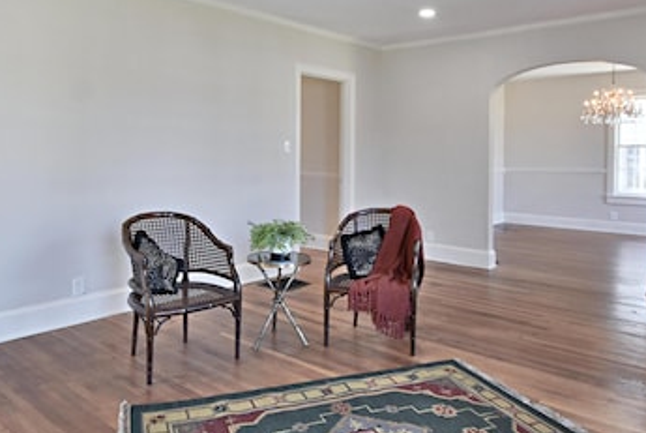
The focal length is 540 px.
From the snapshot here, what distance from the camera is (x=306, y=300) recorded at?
474cm

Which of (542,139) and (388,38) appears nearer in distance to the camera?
(388,38)

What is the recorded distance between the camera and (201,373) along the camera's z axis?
10.6ft

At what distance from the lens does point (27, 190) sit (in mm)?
3730

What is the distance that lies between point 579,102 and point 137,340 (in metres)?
7.95

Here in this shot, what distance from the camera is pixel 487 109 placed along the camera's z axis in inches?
229

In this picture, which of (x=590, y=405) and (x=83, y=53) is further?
(x=83, y=53)

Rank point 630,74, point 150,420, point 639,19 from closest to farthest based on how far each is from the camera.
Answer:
point 150,420 → point 639,19 → point 630,74

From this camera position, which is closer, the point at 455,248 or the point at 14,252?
the point at 14,252

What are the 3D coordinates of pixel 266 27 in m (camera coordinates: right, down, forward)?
(-0.55, -1.88, 5.18)

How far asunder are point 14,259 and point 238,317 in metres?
1.63

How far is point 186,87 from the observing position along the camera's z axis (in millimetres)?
4566

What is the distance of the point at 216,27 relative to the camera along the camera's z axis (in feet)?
15.5

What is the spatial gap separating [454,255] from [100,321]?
380 centimetres

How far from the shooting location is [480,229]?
6054 mm

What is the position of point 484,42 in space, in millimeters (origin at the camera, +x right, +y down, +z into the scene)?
(1777, -1927, 5732)

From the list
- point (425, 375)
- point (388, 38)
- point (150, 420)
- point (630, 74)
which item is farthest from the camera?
point (630, 74)

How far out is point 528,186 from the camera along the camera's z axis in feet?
31.3

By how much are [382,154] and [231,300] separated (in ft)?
12.5

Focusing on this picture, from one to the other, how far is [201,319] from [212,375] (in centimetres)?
107

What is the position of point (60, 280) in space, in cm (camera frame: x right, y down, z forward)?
(-186, 43, 399)

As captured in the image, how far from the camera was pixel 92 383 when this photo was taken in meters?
3.11

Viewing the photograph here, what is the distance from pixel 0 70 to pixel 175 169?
1478 mm
